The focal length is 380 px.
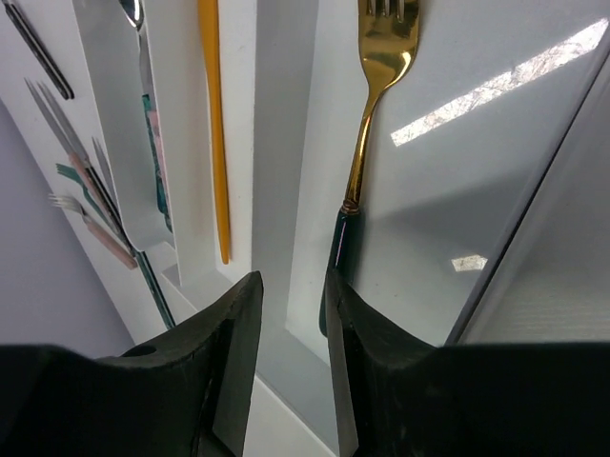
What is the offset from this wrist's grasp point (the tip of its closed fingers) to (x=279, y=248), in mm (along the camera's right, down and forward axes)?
(-10, -10, 56)

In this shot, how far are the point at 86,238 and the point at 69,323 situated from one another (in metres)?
0.159

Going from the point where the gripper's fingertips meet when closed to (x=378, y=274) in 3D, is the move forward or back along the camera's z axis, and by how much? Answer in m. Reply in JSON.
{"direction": "forward", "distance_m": 0.027}

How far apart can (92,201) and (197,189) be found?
287 millimetres

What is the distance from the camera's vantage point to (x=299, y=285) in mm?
224

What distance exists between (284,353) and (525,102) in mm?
193

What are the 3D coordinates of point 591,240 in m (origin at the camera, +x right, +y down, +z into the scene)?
(0.088, 0.003, 0.115)

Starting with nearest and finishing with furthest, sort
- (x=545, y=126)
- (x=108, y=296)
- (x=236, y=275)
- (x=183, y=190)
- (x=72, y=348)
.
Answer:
(x=545, y=126) → (x=183, y=190) → (x=236, y=275) → (x=72, y=348) → (x=108, y=296)

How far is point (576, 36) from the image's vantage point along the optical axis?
97 millimetres

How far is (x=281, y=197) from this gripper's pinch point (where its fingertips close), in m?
0.052

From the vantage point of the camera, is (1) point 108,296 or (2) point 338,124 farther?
(1) point 108,296

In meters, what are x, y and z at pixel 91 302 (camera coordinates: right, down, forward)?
(-0.377, 0.124, 0.652)

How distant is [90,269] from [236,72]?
60.1 centimetres

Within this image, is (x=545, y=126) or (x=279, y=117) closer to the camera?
(x=545, y=126)

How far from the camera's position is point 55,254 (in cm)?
63.5

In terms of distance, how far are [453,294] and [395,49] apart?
0.096 meters

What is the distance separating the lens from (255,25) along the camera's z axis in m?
0.132

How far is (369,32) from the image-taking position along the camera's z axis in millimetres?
131

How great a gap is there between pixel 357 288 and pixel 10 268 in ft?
2.110

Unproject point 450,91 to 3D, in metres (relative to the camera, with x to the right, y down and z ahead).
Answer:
(0.047, -0.046, 0.123)

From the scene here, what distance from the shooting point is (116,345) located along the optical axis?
0.661 metres

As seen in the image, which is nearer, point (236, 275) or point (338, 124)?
point (338, 124)

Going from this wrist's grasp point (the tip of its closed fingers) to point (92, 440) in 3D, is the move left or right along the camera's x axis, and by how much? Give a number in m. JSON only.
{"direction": "left", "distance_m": 0.017}

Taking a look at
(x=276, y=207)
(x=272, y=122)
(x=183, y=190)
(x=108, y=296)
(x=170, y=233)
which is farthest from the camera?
(x=108, y=296)

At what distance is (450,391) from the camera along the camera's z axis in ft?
0.103

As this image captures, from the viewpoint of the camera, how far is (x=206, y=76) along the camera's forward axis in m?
0.213

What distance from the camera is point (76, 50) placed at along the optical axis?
1.086ft
